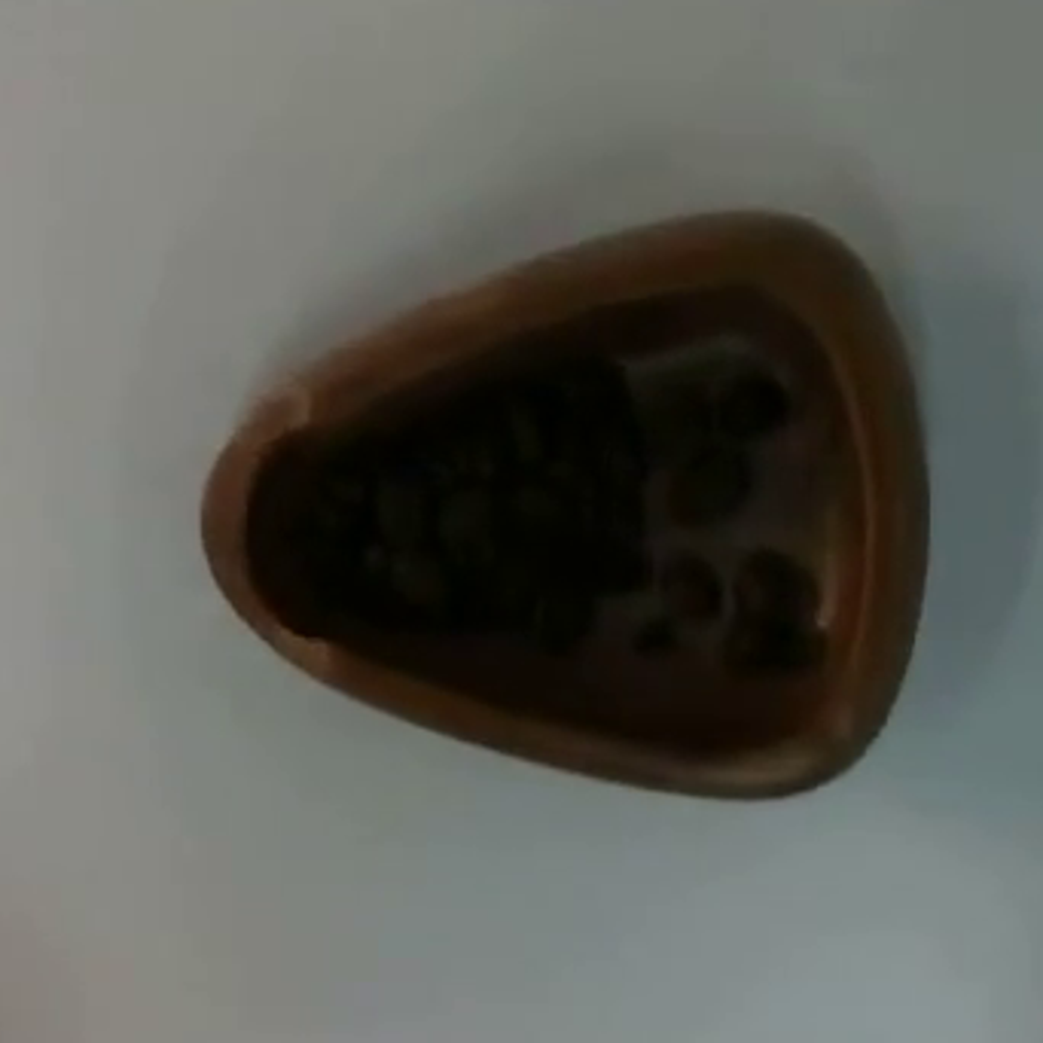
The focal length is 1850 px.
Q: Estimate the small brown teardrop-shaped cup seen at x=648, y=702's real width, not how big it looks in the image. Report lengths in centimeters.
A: 6.6 centimetres
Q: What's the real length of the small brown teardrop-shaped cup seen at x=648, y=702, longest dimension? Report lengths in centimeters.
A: 9.3 centimetres
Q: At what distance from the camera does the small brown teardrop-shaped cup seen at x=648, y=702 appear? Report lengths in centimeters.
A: 24.6 centimetres
